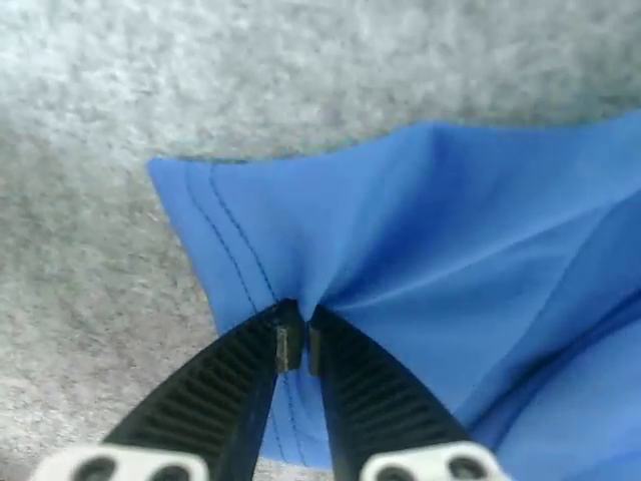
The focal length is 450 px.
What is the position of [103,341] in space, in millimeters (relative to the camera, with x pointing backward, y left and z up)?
(-134, 67, -30)

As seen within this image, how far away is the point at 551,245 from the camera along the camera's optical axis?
0.10m

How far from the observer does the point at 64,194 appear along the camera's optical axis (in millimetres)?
102

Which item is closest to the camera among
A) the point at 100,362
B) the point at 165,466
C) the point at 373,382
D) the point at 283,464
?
the point at 165,466

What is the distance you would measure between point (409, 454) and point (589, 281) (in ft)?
0.19

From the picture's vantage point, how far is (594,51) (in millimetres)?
71

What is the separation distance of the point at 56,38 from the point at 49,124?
0.73 inches

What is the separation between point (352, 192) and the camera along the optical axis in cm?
9.0

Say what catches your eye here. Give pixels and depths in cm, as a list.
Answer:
- blue shirt (421, 242): 9.7 cm

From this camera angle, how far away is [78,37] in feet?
0.26

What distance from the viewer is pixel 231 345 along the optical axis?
4.12 inches

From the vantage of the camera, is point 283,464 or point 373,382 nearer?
point 373,382

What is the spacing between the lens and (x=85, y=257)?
4.47 inches

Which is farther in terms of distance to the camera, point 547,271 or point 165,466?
point 547,271

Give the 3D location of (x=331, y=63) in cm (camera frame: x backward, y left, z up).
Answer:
(-7.7, 0.0, 3.0)

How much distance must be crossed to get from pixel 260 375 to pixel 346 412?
22 mm

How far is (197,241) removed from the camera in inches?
4.18
